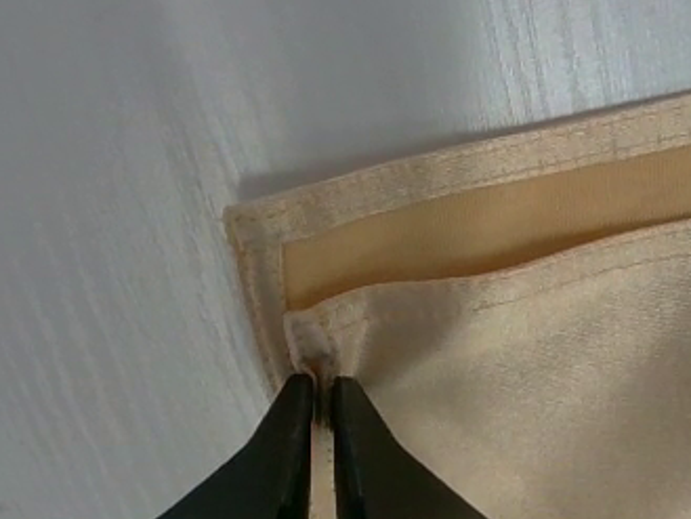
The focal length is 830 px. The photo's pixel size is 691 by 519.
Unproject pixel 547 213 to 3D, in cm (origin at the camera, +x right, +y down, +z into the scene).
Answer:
(3.3, -0.8, 13.8)

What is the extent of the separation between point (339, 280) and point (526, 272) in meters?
0.03

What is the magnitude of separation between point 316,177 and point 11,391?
74 millimetres

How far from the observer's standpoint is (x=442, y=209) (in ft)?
0.46

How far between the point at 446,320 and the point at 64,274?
68 mm

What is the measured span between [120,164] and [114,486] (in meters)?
0.07

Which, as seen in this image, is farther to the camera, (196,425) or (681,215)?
(196,425)

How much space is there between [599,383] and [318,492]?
2.26 inches

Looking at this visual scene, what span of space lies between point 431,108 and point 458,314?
1.41 inches

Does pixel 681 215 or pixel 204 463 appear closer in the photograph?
pixel 681 215

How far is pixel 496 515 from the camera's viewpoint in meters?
0.16

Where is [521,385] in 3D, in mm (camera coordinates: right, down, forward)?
(32, 23, 150)

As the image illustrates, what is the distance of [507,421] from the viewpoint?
6.03 inches

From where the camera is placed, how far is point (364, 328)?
5.76 inches

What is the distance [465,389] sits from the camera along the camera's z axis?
0.15 metres

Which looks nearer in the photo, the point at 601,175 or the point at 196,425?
the point at 601,175

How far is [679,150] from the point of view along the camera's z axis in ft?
0.43

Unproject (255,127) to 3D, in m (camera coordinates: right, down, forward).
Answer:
(-0.015, -0.021, 0.135)

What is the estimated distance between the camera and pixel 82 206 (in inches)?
5.60

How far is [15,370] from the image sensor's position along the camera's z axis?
157 millimetres

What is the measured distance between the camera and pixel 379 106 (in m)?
0.13
